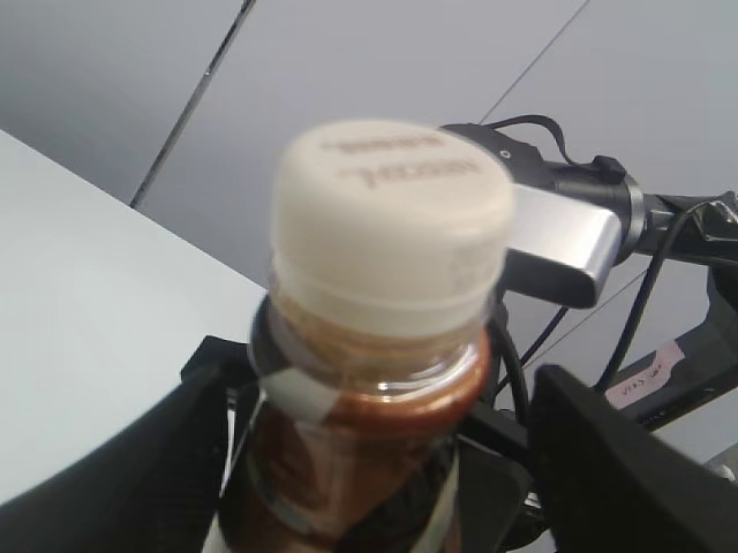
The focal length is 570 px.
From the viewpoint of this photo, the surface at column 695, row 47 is 952 mm away.
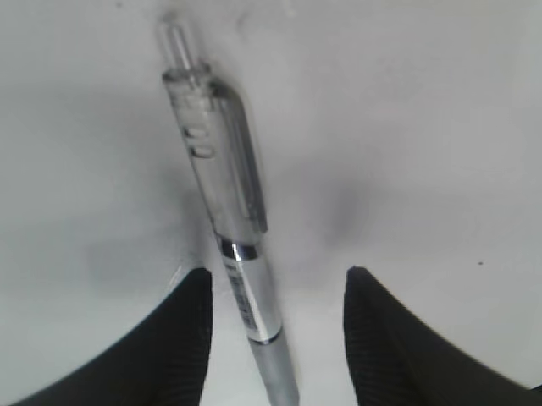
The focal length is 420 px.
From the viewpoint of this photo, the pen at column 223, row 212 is 105 mm away.
